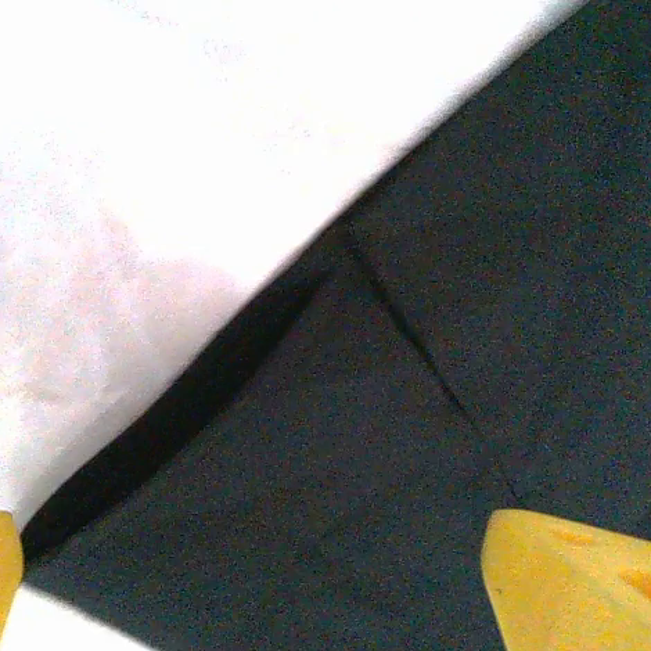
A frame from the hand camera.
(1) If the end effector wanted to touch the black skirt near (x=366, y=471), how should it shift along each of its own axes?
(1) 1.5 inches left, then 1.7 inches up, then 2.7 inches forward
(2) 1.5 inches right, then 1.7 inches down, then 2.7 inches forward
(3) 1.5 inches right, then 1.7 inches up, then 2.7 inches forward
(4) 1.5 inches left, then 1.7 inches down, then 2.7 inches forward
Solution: (2) 1.5 inches right, then 1.7 inches down, then 2.7 inches forward
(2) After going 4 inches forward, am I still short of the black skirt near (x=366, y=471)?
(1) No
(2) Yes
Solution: (1) No
